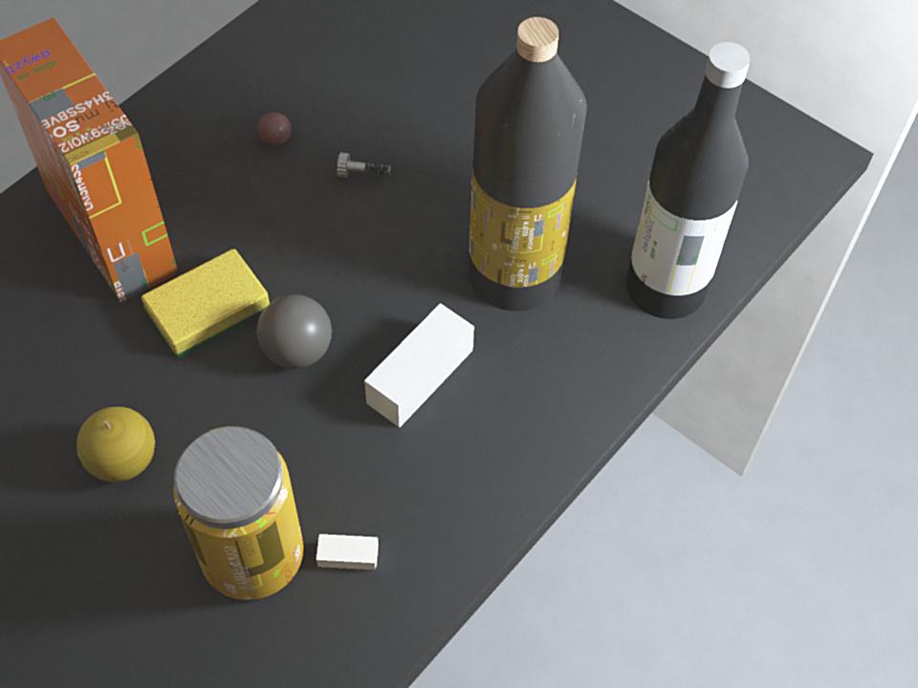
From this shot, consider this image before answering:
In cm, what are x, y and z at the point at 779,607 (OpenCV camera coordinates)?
(46.7, 38.3, 187.8)

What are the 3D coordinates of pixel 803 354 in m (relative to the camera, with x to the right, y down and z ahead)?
(0.562, 0.018, 2.105)

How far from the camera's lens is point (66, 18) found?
2.471 m

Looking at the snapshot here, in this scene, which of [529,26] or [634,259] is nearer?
[529,26]

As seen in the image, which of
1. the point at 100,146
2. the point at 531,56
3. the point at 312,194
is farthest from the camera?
the point at 312,194

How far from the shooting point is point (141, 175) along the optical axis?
1.081m

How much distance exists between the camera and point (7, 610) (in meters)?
1.036

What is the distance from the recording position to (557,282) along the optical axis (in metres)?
1.198

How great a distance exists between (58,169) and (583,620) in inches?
42.26

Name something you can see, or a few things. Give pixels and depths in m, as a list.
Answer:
- block (347, 551): 1.052 m

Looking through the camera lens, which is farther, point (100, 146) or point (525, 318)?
point (525, 318)

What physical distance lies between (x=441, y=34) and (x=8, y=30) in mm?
1386

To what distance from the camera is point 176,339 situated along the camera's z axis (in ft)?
3.749

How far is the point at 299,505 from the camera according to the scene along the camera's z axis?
1089mm

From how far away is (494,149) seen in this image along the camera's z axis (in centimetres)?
101.7

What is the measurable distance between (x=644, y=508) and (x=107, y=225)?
109.1 cm

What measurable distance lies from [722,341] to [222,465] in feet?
3.274

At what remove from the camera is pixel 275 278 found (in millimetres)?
1211
